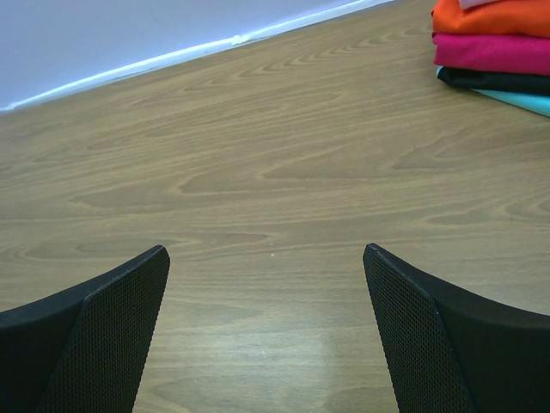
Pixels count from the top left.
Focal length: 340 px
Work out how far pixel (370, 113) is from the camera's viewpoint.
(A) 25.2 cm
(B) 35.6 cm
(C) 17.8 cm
B
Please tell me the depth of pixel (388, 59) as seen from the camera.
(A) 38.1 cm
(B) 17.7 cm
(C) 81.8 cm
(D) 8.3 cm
A
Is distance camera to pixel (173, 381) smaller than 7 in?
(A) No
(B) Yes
A
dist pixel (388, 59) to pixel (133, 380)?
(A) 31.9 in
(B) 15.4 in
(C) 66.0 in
B
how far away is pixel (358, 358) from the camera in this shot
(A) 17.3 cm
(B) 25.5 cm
B
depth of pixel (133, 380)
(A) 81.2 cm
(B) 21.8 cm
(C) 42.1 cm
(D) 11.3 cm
D
